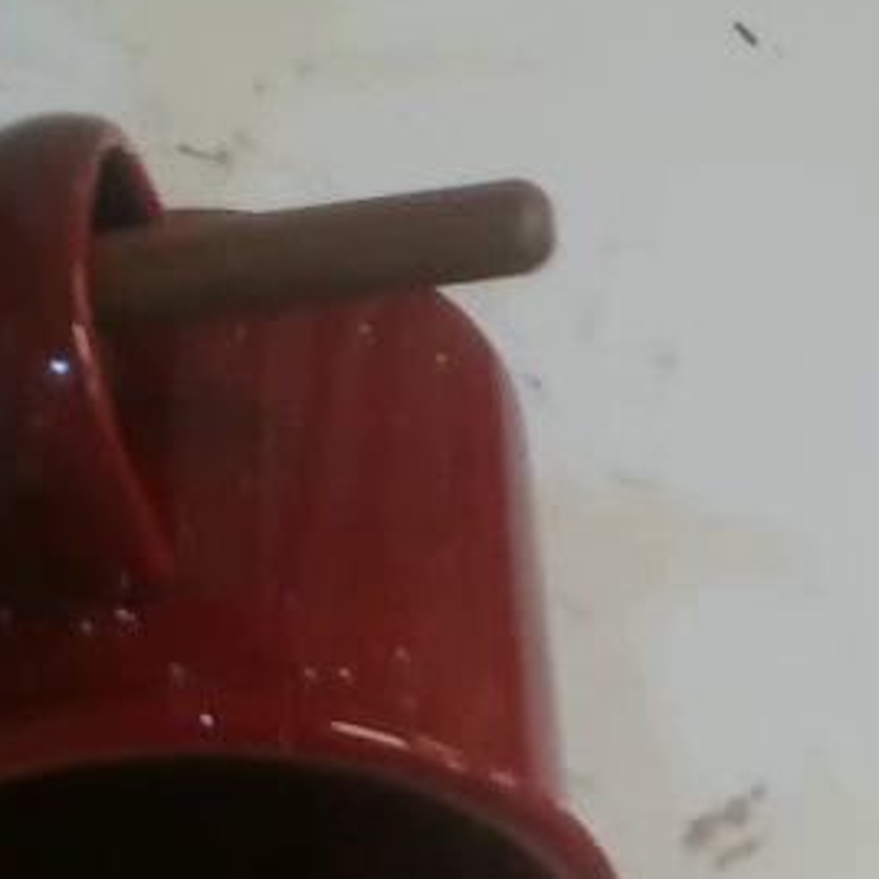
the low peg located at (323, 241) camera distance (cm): 20
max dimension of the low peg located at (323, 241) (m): 0.05
